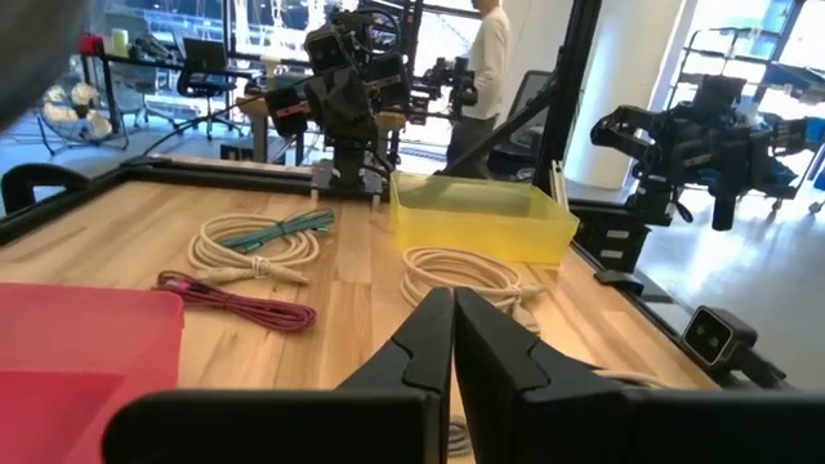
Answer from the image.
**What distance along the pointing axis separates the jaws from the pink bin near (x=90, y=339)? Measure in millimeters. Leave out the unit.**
157

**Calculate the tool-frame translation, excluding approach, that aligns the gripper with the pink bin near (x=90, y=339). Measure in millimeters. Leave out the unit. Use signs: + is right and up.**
[-245, -116]

